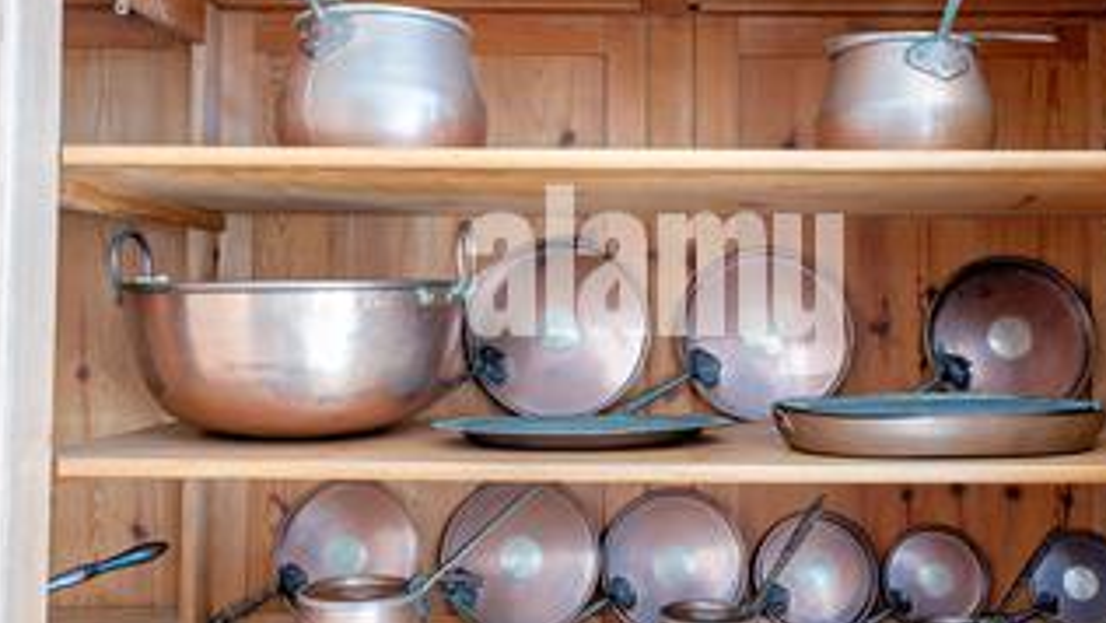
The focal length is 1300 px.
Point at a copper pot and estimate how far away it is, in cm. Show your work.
Pixel: (292, 348)
Edges: (131, 334), (463, 358)
Span in pixels = sqrt((463 - 131)^2 + (358 - 334)^2) = 333 px
True span: about 35.1 cm
Depth = focal length * true span / span in pixels = 1300 * 35.1 / 333 = 137.0 cm
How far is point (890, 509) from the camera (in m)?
1.747
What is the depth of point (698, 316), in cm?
174.7
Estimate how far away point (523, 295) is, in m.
1.731
